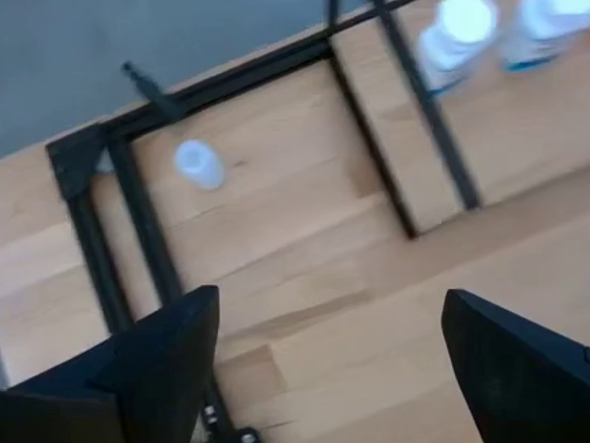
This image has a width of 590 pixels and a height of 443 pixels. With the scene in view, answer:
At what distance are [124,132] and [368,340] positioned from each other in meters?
0.311

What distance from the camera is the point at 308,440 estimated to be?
40.2cm

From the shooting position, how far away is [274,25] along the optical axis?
54.56 inches

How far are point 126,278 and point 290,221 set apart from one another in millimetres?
173

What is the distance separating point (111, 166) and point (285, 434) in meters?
0.306

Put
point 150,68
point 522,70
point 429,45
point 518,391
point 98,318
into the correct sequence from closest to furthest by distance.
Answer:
point 518,391
point 429,45
point 522,70
point 98,318
point 150,68

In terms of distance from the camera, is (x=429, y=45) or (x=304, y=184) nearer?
(x=429, y=45)

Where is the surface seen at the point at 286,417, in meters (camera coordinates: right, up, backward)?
(-0.008, -0.184, -0.407)

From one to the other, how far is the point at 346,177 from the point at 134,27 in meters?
1.284

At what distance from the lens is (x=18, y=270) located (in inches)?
17.49

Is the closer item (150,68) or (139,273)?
(139,273)

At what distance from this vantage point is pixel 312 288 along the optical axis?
0.422 metres

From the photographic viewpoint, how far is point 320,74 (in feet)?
1.471

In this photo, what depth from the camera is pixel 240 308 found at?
1.395 feet

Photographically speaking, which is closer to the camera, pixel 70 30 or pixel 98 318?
pixel 98 318

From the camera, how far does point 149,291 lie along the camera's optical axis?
1.409ft

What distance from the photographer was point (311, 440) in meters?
0.402

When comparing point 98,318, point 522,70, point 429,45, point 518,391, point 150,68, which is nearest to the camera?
point 518,391

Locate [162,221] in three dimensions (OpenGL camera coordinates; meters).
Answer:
(-0.133, 0.000, -0.443)

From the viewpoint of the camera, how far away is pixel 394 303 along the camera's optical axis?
414mm

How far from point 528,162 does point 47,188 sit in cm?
46.1

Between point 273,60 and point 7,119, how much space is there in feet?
4.436

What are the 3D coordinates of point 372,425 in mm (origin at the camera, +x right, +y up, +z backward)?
(71, -188, -399)
